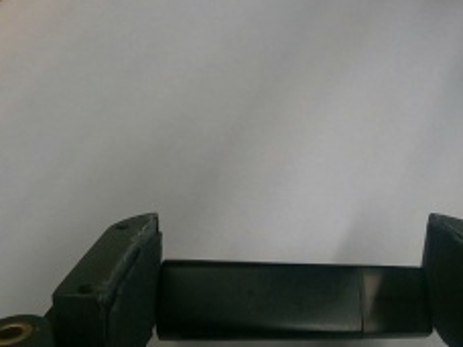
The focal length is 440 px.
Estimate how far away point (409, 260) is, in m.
0.131
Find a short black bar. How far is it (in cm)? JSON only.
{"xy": [226, 301], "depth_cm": 8.3}
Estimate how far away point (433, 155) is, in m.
0.149
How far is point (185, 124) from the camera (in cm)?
15.3
